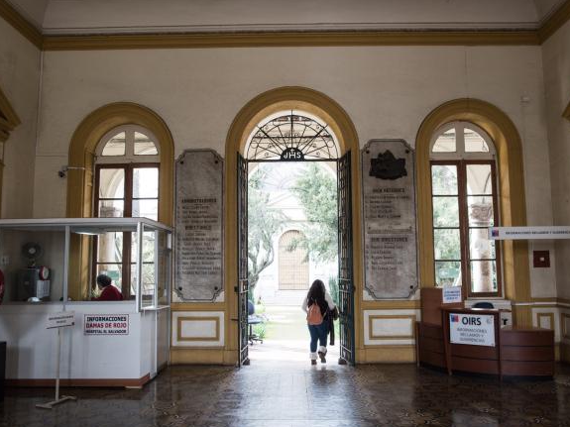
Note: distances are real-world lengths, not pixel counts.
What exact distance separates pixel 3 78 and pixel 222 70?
3.15m

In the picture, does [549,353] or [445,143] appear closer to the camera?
[549,353]

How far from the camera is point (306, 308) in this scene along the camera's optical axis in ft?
24.1

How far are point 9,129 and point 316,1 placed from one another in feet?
16.5

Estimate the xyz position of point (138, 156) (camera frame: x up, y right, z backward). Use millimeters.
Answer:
(942, -2406, -7948)

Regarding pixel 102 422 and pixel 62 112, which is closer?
pixel 102 422

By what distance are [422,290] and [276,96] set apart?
3781mm

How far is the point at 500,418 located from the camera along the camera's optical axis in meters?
4.67

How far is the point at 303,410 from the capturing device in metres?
4.95

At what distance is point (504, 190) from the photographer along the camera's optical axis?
7.69 metres

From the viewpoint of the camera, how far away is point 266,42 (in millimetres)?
7813

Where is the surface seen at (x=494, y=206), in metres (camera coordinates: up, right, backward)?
(0.11, 3.42, -7.82)

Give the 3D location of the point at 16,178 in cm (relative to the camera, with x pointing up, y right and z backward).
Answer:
(51, -396, -717)

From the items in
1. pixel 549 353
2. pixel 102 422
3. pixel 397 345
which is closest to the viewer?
pixel 102 422

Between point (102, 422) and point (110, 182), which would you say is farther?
point (110, 182)

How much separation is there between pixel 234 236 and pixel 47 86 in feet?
12.9

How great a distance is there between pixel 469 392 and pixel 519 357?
102cm

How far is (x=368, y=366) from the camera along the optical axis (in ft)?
23.3

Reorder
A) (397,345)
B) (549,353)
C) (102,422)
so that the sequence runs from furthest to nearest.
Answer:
1. (397,345)
2. (549,353)
3. (102,422)

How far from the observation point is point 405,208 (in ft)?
24.5

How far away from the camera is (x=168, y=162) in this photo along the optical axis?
301 inches

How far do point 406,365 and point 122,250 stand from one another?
472cm

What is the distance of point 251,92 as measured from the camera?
7.75 meters
